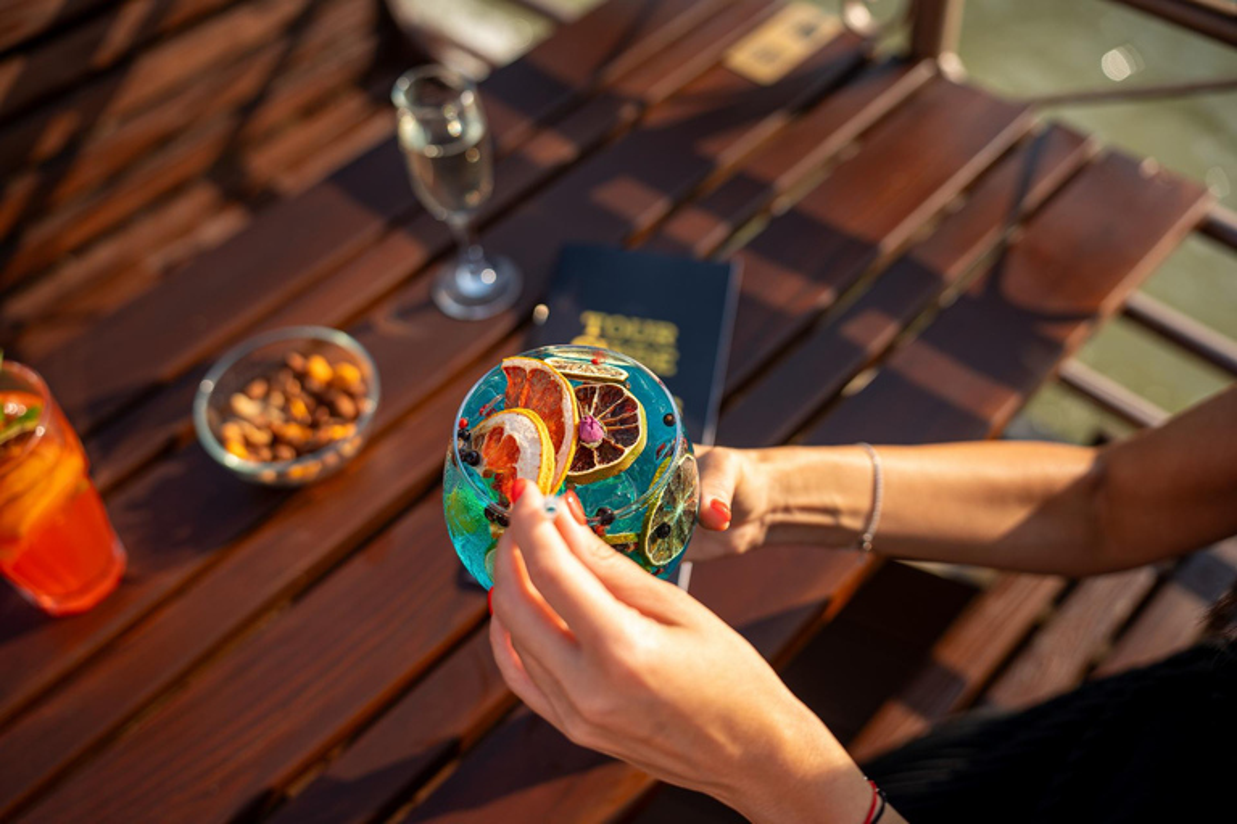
Give me the range from the camera to the bowl of mixed nuts @ <287, 406>.
~80.2 centimeters.
More than 20 centimeters wide: is that true of the bowl of mixed nuts @ <287, 406>? (yes/no)
No.
What does the glass bowl @ <263, 367> measure across?
~11.6 centimeters.
Estimate the distance from the camera to the champagne flute.
~80.3 centimeters.
Give me the range from the camera to the glass bowl @ <263, 367>.
~82.2 centimeters.
